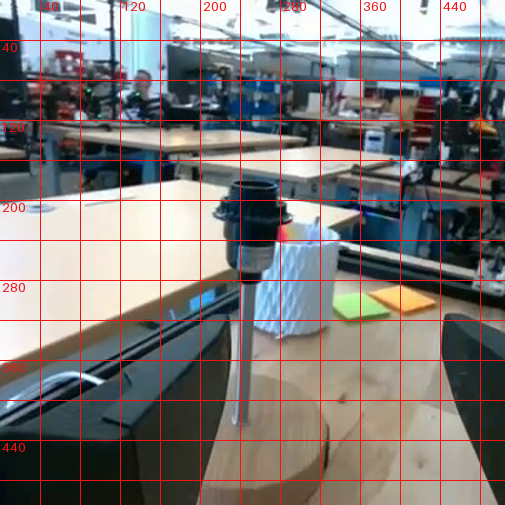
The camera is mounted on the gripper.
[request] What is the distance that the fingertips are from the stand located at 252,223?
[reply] approx. 0.194 m
